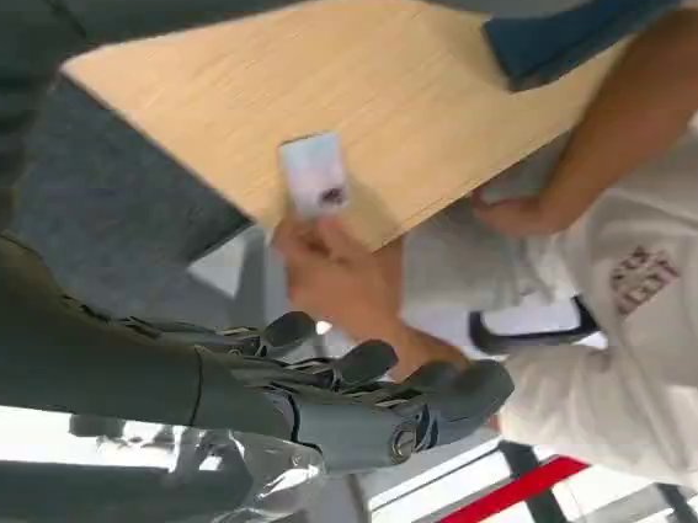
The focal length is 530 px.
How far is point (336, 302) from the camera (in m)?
0.537
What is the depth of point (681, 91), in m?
0.471
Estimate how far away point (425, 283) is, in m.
1.017
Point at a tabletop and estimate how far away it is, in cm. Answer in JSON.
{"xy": [393, 92], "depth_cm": 48.1}
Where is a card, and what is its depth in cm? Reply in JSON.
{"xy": [313, 174], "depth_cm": 51.7}
